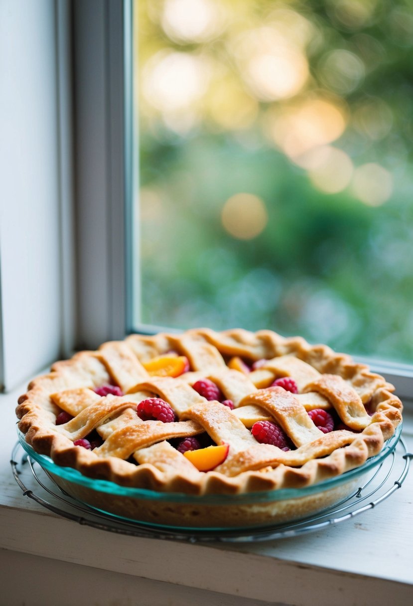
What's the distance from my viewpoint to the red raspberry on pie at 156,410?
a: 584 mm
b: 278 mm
a
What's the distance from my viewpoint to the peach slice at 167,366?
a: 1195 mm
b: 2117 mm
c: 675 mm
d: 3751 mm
c
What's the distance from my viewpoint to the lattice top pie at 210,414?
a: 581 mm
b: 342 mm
a
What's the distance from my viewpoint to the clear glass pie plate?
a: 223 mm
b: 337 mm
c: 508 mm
c
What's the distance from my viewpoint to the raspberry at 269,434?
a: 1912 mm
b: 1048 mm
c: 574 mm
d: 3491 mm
c
